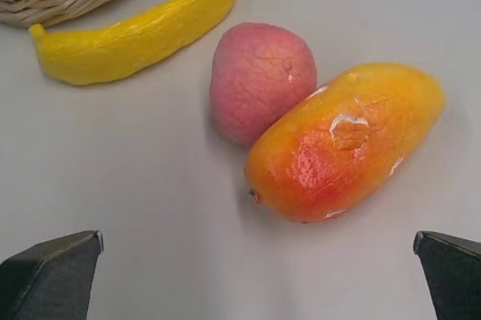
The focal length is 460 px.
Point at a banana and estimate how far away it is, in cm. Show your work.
Location: (81, 57)
Edges: (40, 62), (229, 9)
Size in pixels = sqrt((229 - 40)^2 + (62 - 9)^2) = 196 px
Actual size: about 12.8 cm
Distance = focal length * actual size / size in pixels = 460 * 12.8 / 196 = 30.0 cm
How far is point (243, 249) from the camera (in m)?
0.236
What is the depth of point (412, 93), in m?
0.211
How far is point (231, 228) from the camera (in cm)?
24.3
